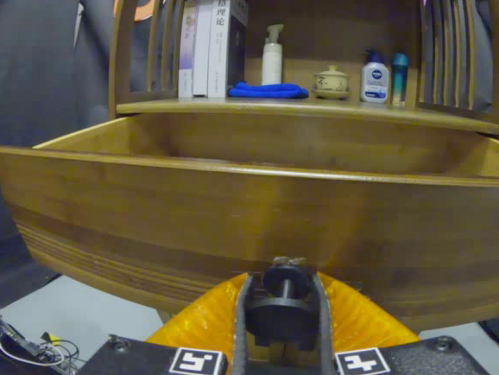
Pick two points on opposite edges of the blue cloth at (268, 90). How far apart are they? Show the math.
Actual size ≈ 14.7 cm
Endpoints: (231, 89), (307, 92)
Apparent size = √((307 − 231)² + (92 − 89)²) = 76 px
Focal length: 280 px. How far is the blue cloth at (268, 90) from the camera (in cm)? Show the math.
Distance = focal length × actual size / apparent size = 280 × 14.7 / 76 = 54.2 cm
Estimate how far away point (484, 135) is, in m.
0.315
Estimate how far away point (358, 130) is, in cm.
38.5
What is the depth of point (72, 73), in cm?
82.2
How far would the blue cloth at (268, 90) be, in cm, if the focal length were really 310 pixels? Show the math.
Distance = focal length × actual size / apparent size = 310 × 14.7 / 76 = 60.0 cm
